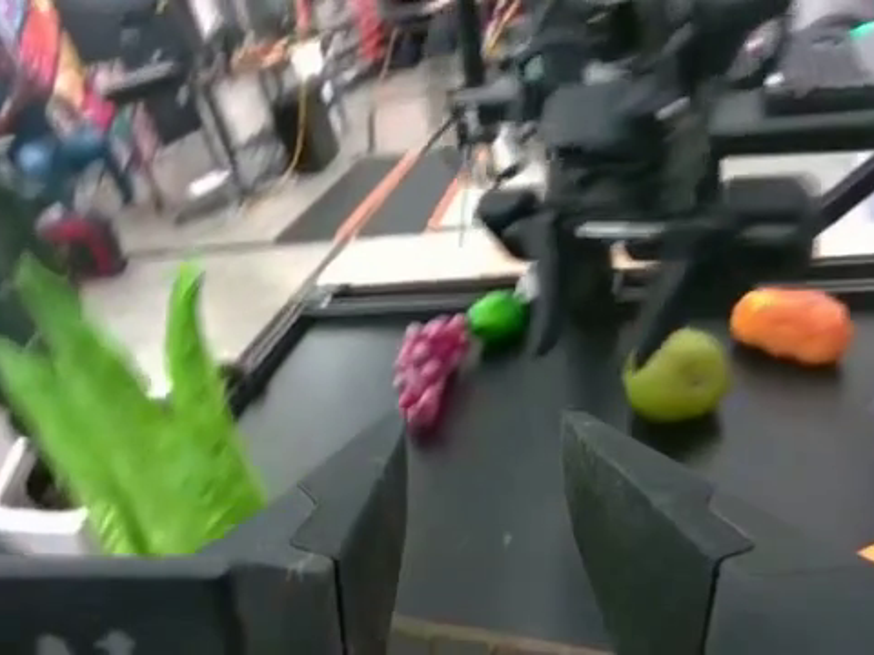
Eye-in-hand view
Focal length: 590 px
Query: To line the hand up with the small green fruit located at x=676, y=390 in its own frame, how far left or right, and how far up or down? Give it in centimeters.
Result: 17.5 cm to the right / 14.0 cm down.
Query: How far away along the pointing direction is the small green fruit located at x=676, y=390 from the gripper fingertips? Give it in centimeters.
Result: 31.3 cm.
